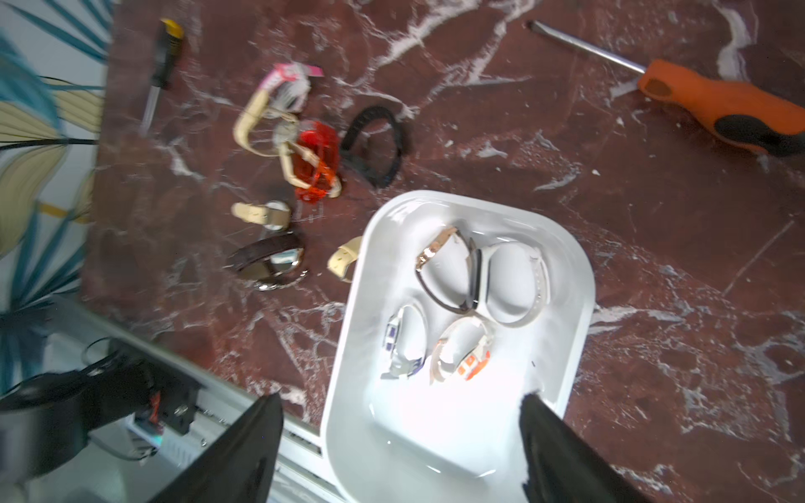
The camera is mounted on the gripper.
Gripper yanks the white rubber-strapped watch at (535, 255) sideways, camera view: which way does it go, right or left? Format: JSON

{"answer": "left"}

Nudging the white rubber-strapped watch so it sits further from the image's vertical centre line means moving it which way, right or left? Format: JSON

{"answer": "right"}

